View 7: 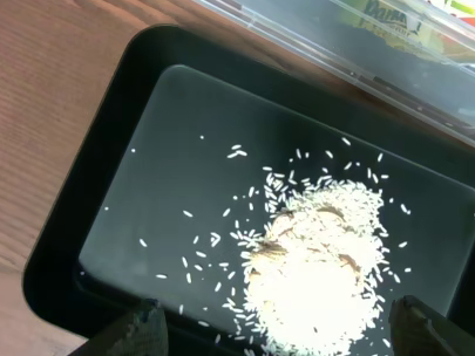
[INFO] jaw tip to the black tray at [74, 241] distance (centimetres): 20.3
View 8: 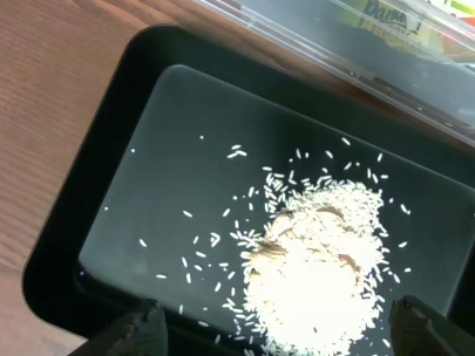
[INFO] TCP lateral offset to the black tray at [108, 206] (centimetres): 11.1 left
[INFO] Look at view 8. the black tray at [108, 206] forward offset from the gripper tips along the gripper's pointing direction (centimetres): 15.1
